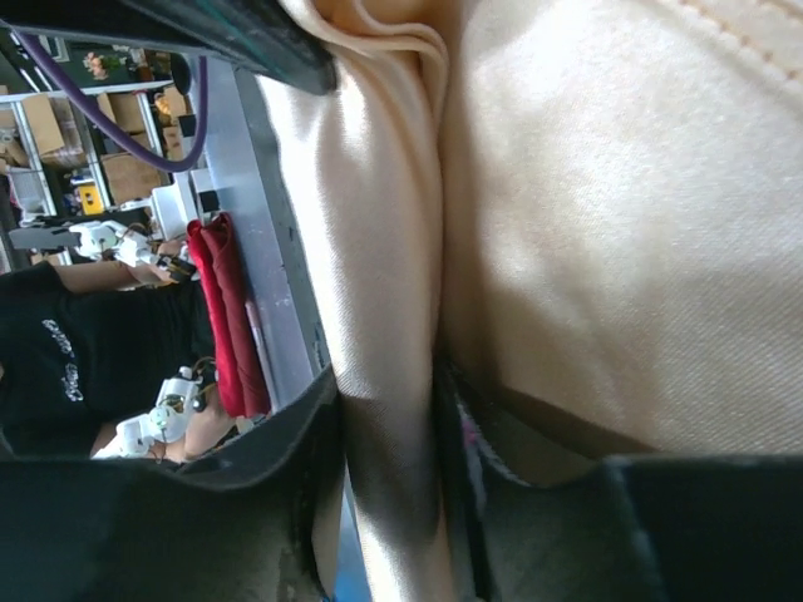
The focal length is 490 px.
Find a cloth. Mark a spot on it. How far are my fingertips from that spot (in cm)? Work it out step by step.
Where the fingertips would meet: pixel (392, 371), depth: about 14.9 cm
Cloth: pixel (213, 245), depth: about 59.6 cm
Ahead = object depth - fingertip depth = 59.6 - 14.9 = 44.7 cm
Right of the fingertips: about -22.4 cm
Down from the fingertips: about -9.0 cm
Distance = sqrt(ahead^2 + right^2 + down^2) = sqrt(44.7^2 + (-22.4)^2 + (-9.0)^2) = 50.8 cm
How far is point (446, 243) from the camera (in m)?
0.131
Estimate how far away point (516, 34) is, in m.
0.087
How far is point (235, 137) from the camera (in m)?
0.405
